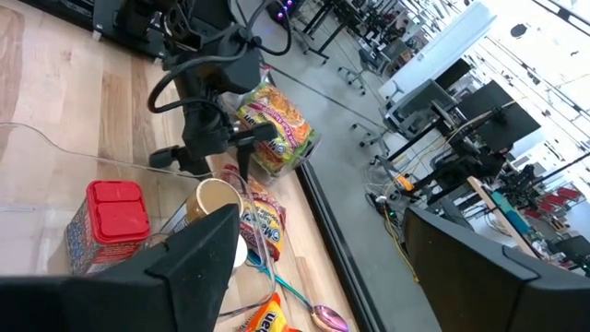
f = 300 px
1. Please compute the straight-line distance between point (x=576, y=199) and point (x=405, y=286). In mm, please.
2016 millimeters.
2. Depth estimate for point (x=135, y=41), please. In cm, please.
56.9 centimeters.
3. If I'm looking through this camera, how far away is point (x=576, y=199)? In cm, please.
291.5 centimeters.
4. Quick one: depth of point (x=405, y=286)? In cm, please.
247.3 centimeters.
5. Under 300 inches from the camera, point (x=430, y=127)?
Yes.
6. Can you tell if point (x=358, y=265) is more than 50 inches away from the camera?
Yes.
